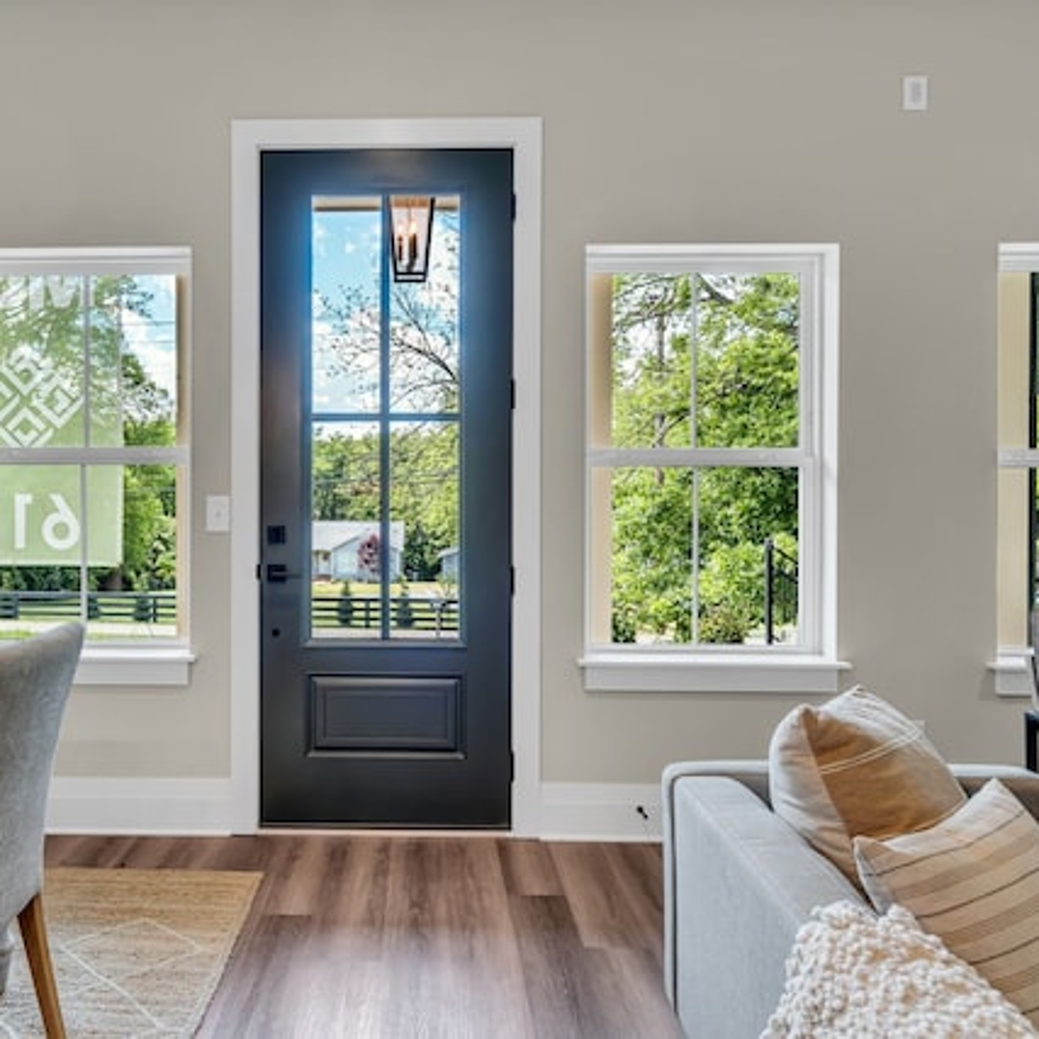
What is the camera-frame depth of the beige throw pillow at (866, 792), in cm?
122.9
